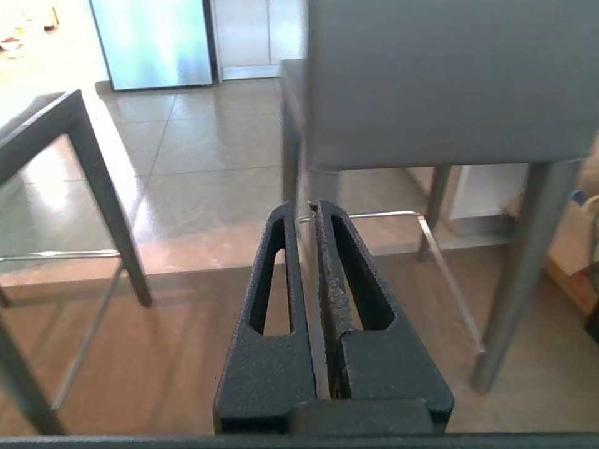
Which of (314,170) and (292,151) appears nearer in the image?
(314,170)

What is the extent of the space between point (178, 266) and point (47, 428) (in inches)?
22.89

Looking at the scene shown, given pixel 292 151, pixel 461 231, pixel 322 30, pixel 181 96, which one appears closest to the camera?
pixel 322 30

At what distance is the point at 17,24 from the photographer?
11.574ft

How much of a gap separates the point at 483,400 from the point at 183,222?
38.16 inches

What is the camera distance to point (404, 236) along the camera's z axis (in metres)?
1.25

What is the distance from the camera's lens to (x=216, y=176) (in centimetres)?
156.4

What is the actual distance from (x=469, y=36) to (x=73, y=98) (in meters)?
0.61

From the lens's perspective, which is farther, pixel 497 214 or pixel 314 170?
pixel 497 214

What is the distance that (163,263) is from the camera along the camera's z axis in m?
1.15

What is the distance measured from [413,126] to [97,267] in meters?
1.00

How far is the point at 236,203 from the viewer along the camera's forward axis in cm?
140.5

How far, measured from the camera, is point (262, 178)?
61.18 inches

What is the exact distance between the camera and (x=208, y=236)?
125.6 cm

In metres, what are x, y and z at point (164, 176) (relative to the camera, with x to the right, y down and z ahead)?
(-0.531, -0.186, 1.563)

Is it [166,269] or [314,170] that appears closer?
[314,170]

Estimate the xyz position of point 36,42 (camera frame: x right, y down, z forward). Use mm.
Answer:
(-2303, -1602, 3395)

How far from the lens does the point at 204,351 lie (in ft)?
2.99

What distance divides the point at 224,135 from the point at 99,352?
48.02 inches

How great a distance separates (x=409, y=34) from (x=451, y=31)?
0.144 ft

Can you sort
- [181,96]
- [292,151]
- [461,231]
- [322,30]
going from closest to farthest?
[322,30]
[292,151]
[461,231]
[181,96]

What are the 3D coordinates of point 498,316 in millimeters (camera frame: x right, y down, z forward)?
(352, 163, 722)

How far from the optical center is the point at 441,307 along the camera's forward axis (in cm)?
101.4
